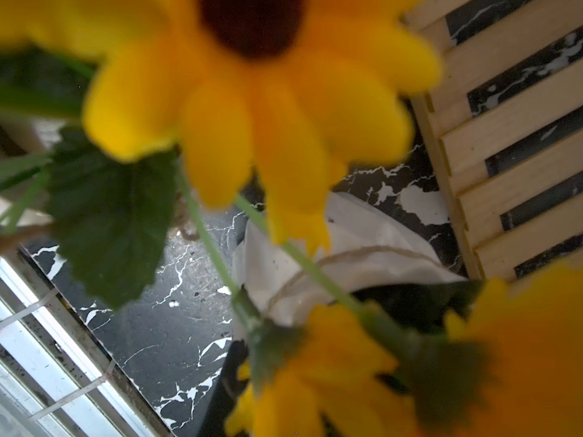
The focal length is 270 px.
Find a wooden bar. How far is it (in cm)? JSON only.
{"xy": [474, 144], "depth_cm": 13.0}
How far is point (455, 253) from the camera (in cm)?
16.8
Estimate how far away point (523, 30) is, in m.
0.117
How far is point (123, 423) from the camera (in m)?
0.192
